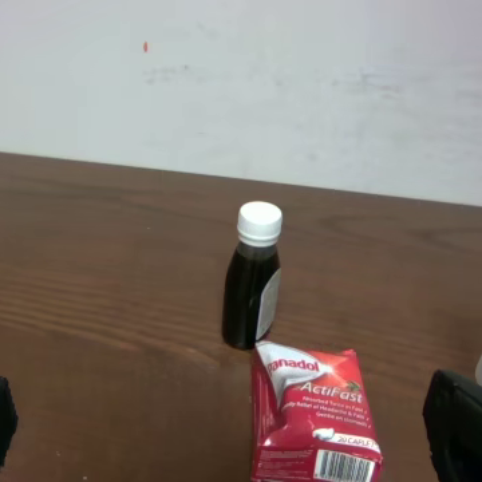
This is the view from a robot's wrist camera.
The white cap at (x=261, y=216) is approximately 0.028 m in width.
The bottle at (x=252, y=283) is approximately 0.037 m in width.
Straight-line distance, the packet at (x=315, y=434) to the bottle at (x=252, y=283): 0.109 m.
